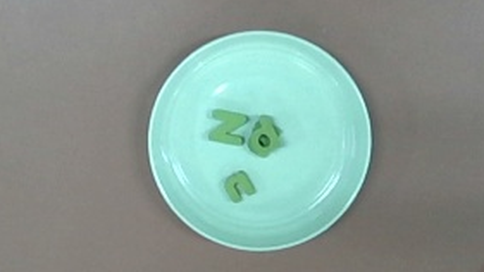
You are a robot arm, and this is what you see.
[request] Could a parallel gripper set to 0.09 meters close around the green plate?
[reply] no
